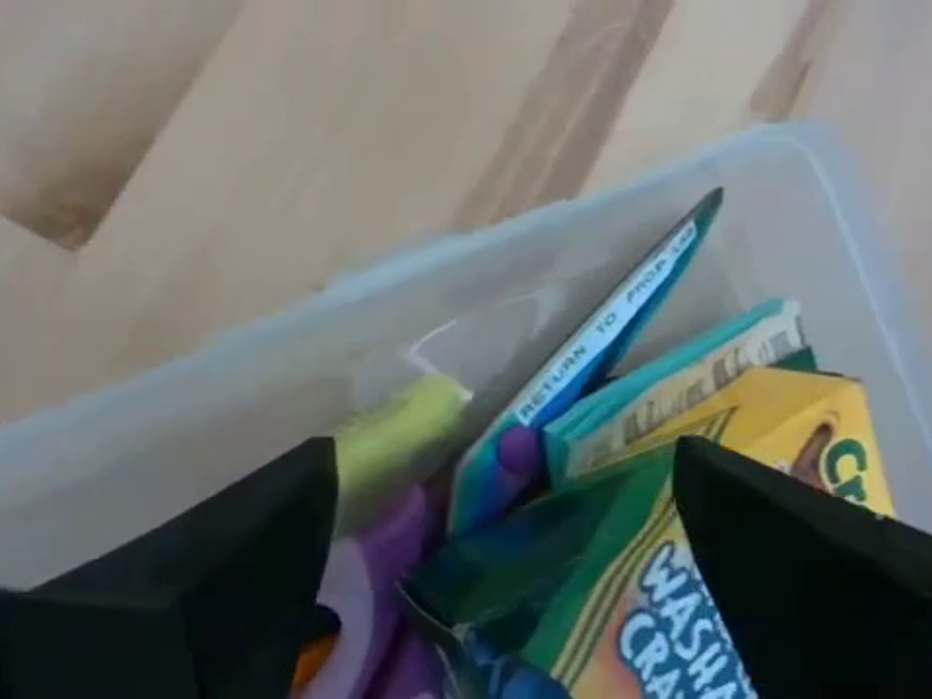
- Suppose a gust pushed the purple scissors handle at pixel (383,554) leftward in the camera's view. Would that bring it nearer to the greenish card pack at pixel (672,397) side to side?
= no
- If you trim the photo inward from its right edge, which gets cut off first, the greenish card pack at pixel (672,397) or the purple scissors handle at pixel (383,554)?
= the greenish card pack
